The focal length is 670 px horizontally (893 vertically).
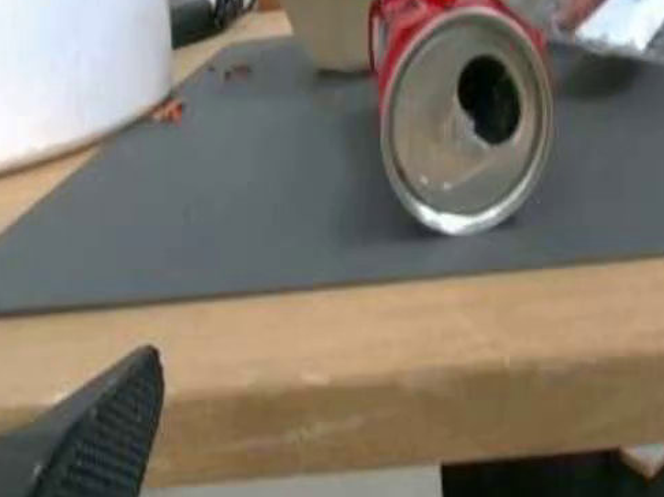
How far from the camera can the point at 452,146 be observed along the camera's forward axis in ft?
0.681

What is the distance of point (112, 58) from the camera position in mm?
374

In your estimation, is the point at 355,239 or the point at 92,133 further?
the point at 92,133

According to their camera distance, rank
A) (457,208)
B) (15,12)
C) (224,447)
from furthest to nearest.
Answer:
(15,12) > (457,208) > (224,447)

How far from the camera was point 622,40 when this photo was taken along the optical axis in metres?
0.277

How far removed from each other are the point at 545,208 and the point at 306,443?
0.344 feet

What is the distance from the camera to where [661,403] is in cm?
15.6

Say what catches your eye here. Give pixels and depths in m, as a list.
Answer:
- crushed can (461, 109): 0.204 m

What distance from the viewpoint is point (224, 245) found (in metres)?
0.239

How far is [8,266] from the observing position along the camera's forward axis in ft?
0.841

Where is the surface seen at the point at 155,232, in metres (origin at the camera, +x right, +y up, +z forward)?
(-0.067, 0.004, 0.260)

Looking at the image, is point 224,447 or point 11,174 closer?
point 224,447

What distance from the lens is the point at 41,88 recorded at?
0.351 metres

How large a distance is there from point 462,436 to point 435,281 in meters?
0.042

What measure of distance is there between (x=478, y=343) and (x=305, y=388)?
45mm

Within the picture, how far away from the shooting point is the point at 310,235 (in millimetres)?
234

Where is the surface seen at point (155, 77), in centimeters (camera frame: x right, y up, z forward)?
(-10.4, 7.6, 40.8)

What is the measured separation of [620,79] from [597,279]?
174 millimetres
